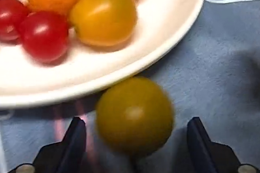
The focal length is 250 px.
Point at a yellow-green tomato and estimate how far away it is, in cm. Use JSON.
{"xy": [135, 116], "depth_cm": 9.9}
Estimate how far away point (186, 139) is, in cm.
13.0
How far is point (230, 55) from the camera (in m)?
0.17
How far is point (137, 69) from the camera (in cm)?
11.6
